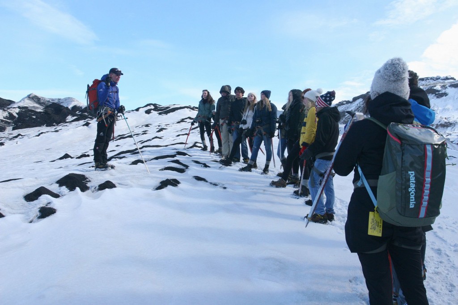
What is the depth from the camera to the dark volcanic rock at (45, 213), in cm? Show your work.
Opposite edges: (38, 212), (56, 211)
True size across the view ≈ 24.0 cm
Apparent size = √((56 - 38)² + (212 - 211)²) = 18 px
Focal length ≈ 280 px
Distance = focal length · true size / apparent size = 280 · 24.0 / 18 = 373.3 cm
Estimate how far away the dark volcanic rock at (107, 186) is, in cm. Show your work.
Opposite edges: (96, 189), (116, 185)
True size across the view ≈ 35.3 cm
Apparent size = √((116 - 96)² + (189 - 185)²) = 20 px
Distance = focal length · true size / apparent size = 280 · 35.3 / 20 = 494.2 cm
